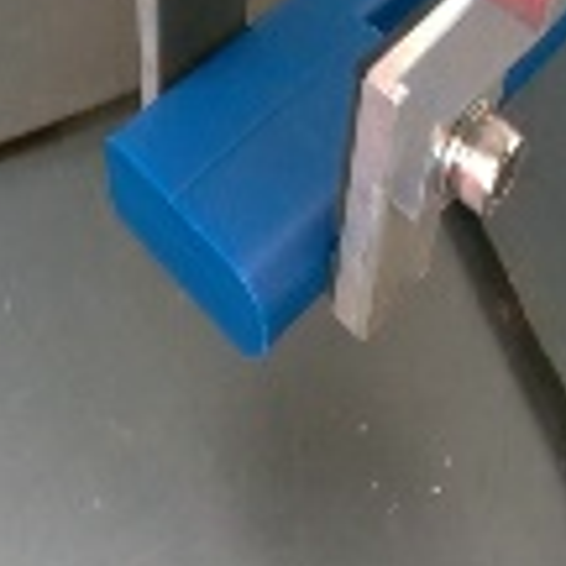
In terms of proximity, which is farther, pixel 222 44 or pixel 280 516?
pixel 280 516

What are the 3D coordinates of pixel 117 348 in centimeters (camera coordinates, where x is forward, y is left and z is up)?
(24.6, 5.0, -1.5)

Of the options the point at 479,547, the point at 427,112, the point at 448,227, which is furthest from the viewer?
the point at 448,227

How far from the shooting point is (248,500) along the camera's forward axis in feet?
0.743

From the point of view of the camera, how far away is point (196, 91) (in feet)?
0.494

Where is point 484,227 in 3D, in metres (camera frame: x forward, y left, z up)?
(0.256, -0.061, 0.012)

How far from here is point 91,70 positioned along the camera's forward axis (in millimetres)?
273

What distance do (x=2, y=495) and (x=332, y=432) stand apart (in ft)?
0.311

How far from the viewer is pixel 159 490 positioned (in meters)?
0.227

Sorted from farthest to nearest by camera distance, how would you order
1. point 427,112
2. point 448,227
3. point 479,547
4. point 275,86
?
point 448,227, point 479,547, point 275,86, point 427,112

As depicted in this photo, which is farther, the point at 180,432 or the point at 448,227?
the point at 448,227

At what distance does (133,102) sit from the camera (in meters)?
0.286

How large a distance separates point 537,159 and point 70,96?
0.148m

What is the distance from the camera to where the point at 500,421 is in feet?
0.789

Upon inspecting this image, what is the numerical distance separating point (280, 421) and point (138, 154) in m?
0.110

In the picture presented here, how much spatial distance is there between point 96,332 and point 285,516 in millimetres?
72

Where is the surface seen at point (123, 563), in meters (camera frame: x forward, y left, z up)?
(0.217, 0.043, -0.057)

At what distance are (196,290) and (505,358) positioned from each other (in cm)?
13.4

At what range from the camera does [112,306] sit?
0.252 m

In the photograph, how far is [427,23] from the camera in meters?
0.116

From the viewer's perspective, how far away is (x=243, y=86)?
0.500 ft

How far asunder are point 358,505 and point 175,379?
0.060 m

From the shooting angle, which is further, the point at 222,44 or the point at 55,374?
the point at 55,374
